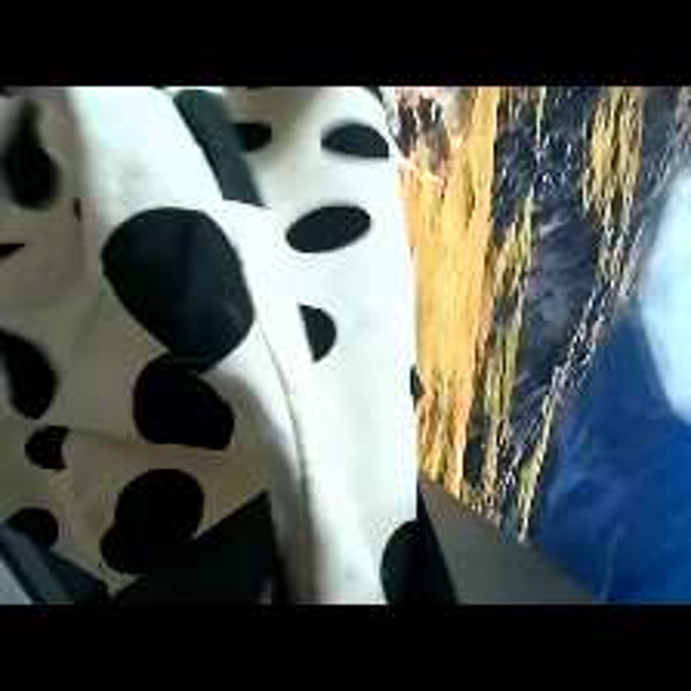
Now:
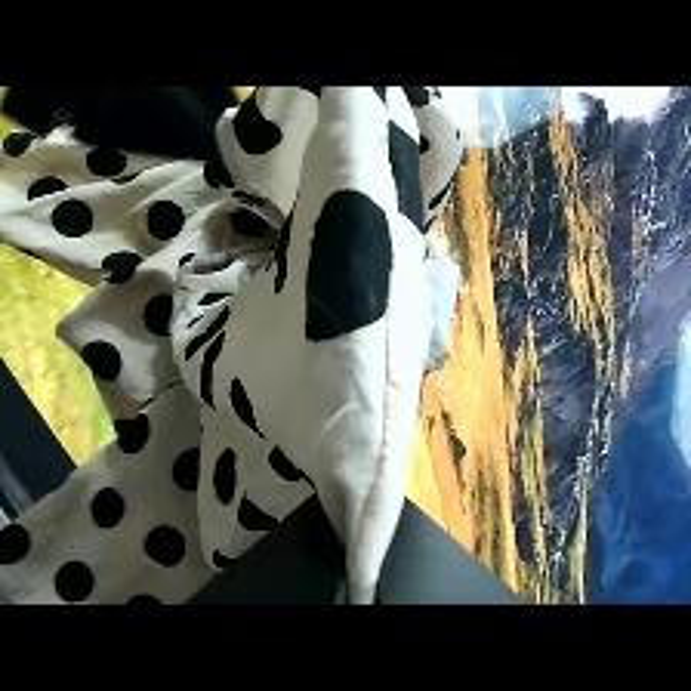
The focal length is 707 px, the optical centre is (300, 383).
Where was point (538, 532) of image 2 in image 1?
[491, 451]
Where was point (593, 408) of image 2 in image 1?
[585, 310]
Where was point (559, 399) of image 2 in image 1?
[547, 294]
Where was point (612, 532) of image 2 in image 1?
[570, 448]
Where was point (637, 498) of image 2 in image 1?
[607, 414]
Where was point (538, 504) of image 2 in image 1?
[498, 420]
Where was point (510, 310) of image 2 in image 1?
[509, 173]
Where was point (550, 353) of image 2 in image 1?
[548, 234]
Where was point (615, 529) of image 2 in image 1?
[574, 444]
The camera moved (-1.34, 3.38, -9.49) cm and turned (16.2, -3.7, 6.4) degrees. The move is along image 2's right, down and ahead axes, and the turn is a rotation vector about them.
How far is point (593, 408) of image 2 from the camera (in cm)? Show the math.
In image 1: (585, 310)
Lens distortion: small
With the camera's turn undone = (585, 310) rotated by (-16.2, 3.7, -6.4) degrees = (642, 477)
Shift in y = 477 - 408 = 69 px
Pixels from centre = 477 - 383 = 94 px
Depth = (focal length * move down - pixels from centre * move ahead) / shift = (707 * 3.38 - 94 * (-9.49)) / 69 = (2389.66 - (-892.06)) / 69 = 3281.72 / 69 = 47.6 cm
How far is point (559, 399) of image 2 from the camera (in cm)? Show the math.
In image 1: (547, 294)
Lens distortion: small
With the camera's turn undone = (547, 294) rotated by (-16.2, 3.7, -6.4) degrees = (599, 465)
Shift in y = 465 - 399 = 66 px
Pixels from centre = 465 - 383 = 82 px
Depth = (focal length * move down - pixels from centre * move ahead) / shift = (707 * 3.38 - 82 * (-9.49)) / 66 = (2389.66 - (-778.18)) / 66 = 3167.84 / 66 = 48.0 cm
